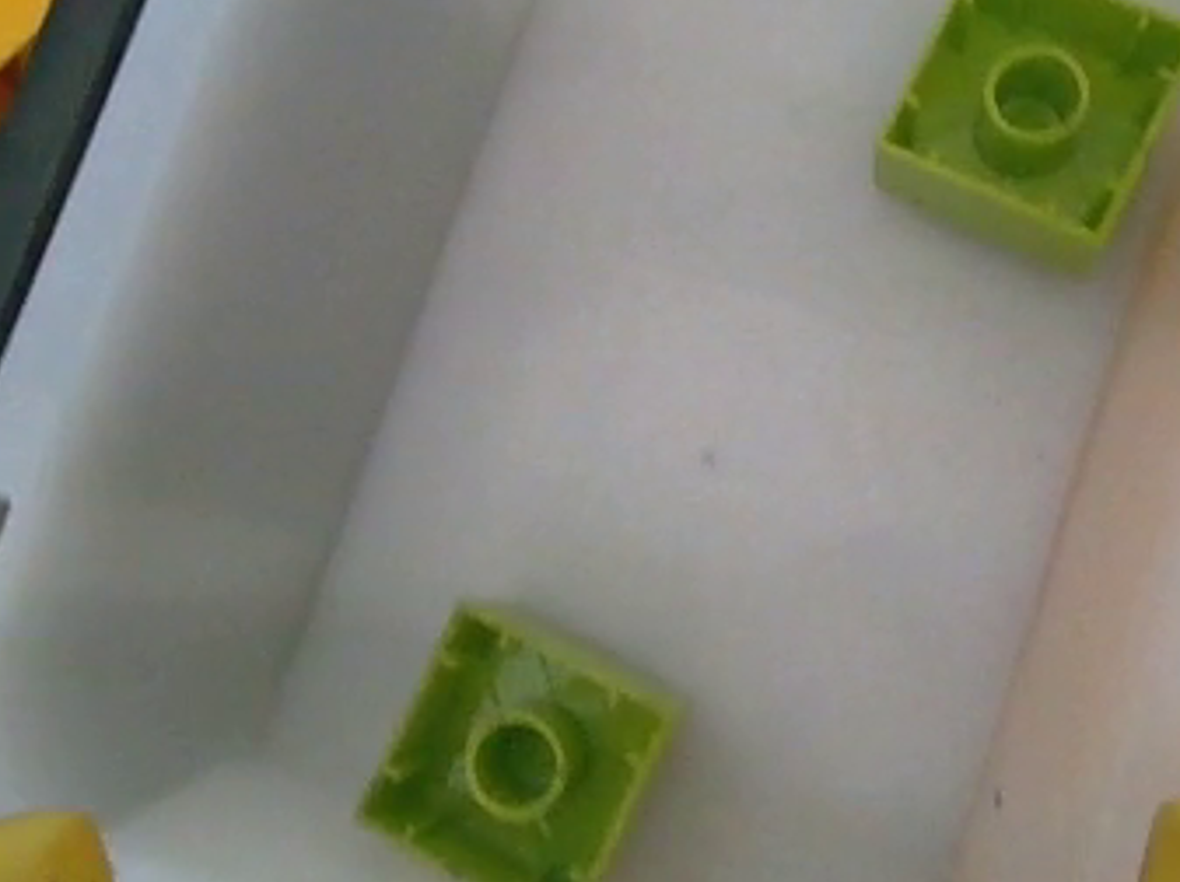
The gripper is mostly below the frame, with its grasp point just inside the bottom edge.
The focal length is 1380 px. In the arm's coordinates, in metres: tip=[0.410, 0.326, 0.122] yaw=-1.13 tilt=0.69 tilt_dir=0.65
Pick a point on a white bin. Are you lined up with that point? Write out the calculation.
White bin: pixel (481, 267)
Where the gripper would land if lowered straight down: (741, 768)
Gap right in the picture ≈ -0.037 m
Gap up in the picture ≈ 0.073 m
Picture right, in the arm's axes = (cos(yaw), sin(yaw)) = (cos(-1.13), sin(-1.13)) = (0.427, -0.904)
Picture up, in the arm's axes = (-sin(yaw), cos(yaw)) = (0.904, 0.427)
Move = gap right × picture right + gap up × picture up = -0.037 × (0.427, -0.904) + 0.073 × (0.904, 0.427) = (0.050, 0.065) m
Target = tip + move = (0.410, 0.326) + (0.050, 0.065) = (0.460, 0.391) m
Length of the move = √(0.050² + 0.065²) = 0.082 m
Lined up (within 0.02 m)? 0.082 ≥ 0.02, so no
